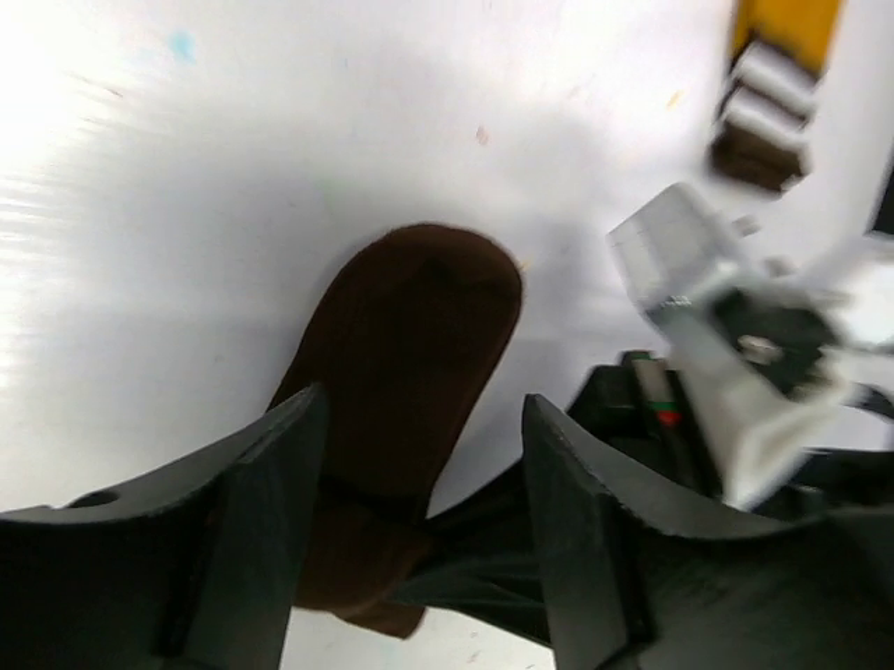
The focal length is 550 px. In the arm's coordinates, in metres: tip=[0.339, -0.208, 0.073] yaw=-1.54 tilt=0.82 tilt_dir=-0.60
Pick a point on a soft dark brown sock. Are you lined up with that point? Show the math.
Soft dark brown sock: pixel (411, 327)
Going straight down, the gripper lands at: (343, 353)
Error right in the picture ≈ 0.026 m
Error up in the picture ≈ 0.007 m
Picture right, in the arm's axes = (cos(yaw), sin(yaw)) = (cos(-1.54), sin(-1.54)) = (0.031, -1.000)
Picture up, in the arm's axes = (-sin(yaw), cos(yaw)) = (1.000, 0.031)
Move = error right × picture right + error up × picture up = 0.026 × (0.031, -1.000) + 0.007 × (1.000, 0.031) = (0.008, -0.026) m
New position = tip + move = (0.339, -0.208) + (0.008, -0.026) = (0.347, -0.234) m
Distance to move = √(0.008² + (-0.026)²) = 0.027 m
Lined up (within 0.02 m)? 0.027 ≥ 0.02, so no
